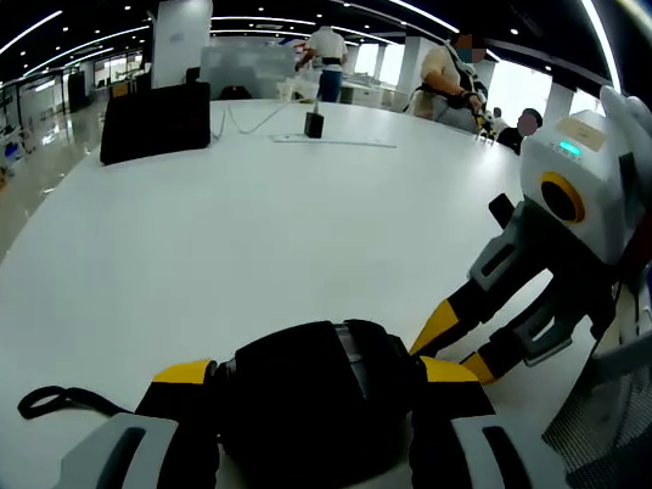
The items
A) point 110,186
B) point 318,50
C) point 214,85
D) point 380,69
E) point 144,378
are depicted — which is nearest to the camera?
point 144,378

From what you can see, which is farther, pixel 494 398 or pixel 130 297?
pixel 130 297

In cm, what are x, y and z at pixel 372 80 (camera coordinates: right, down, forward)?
(106.9, -369.7, 492.8)

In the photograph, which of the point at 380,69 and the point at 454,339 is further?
the point at 380,69

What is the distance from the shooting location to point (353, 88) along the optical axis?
10.011 feet

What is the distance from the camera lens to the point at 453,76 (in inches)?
43.92

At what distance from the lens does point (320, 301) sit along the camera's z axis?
0.679 ft

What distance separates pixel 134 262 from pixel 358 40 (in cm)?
737.1

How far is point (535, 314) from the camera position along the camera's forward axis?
4.19 inches

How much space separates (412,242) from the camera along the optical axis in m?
0.29

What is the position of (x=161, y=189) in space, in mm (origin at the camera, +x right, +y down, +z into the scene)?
(-230, -77, 302)

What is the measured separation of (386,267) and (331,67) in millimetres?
2893

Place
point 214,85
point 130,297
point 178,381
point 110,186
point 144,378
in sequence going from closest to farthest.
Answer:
1. point 178,381
2. point 144,378
3. point 130,297
4. point 110,186
5. point 214,85

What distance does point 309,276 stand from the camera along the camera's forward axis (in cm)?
22.6

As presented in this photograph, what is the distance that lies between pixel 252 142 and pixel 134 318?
0.41 meters

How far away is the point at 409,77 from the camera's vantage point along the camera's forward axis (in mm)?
5071

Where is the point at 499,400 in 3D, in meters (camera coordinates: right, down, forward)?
(0.141, 0.126, 0.144)

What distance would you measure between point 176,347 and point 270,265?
0.11 meters

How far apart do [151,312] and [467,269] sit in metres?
0.32

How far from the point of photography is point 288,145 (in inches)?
19.23

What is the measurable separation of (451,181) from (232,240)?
457 millimetres

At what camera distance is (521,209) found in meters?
0.13

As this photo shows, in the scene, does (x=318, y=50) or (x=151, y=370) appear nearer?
(x=151, y=370)
